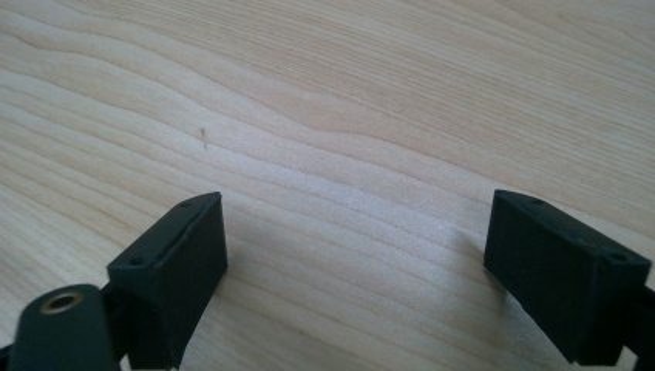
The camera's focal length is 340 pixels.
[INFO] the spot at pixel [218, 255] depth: 0.086 m
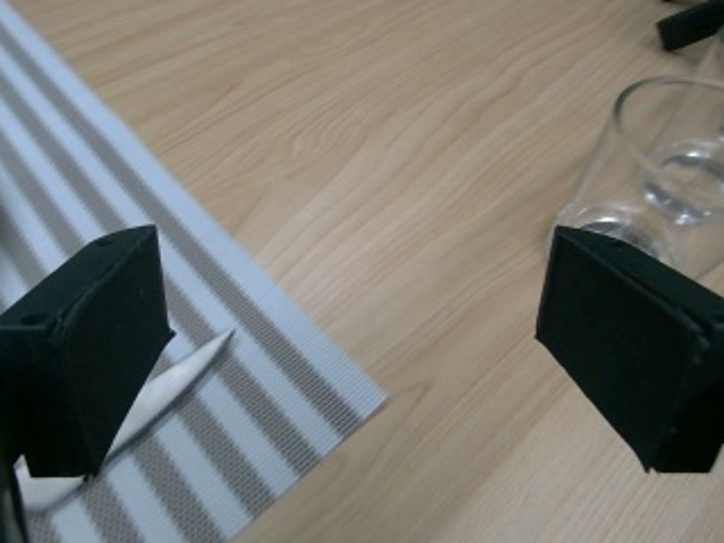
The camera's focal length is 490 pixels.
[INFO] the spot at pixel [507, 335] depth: 0.232 m
